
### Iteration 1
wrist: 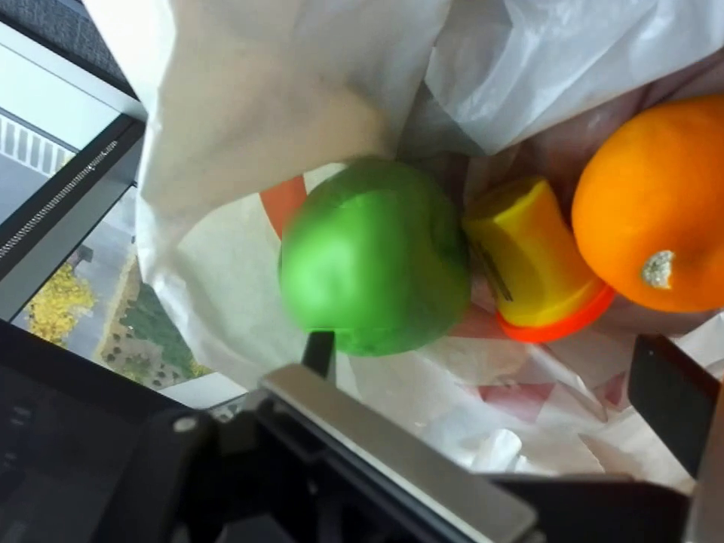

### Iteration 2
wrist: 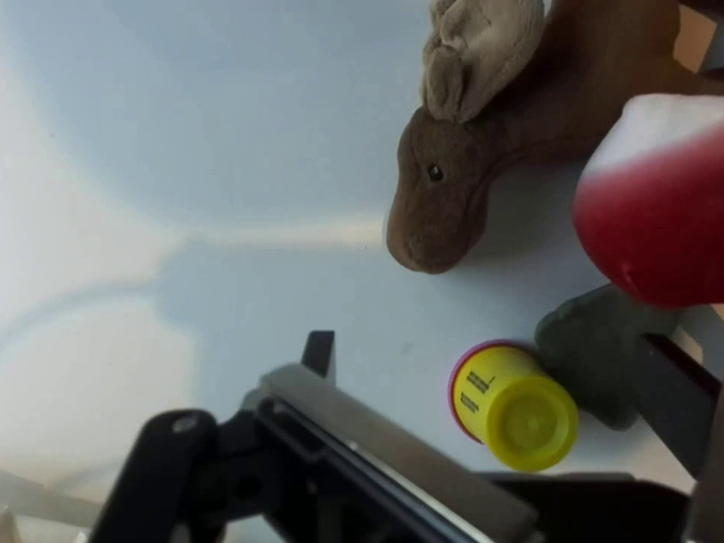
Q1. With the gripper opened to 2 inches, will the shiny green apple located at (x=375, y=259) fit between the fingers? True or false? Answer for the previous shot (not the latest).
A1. false

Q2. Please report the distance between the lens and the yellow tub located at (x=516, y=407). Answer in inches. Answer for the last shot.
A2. 8.6

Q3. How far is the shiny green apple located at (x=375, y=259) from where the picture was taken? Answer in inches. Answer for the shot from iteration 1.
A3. 6.9

